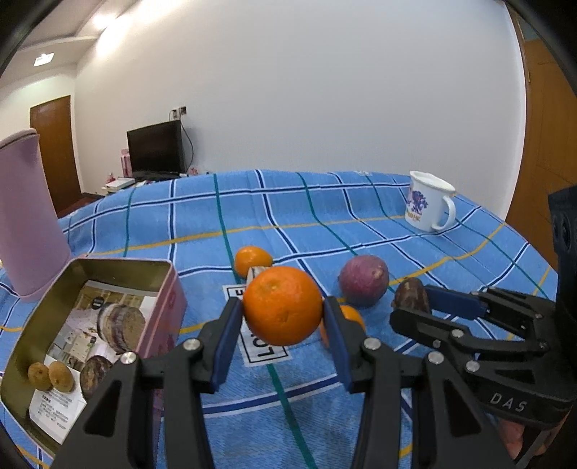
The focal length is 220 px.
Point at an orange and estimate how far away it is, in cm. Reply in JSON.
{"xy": [283, 300], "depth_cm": 10.8}
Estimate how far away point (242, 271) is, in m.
0.227
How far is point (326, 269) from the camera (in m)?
0.253
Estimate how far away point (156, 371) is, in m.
0.062
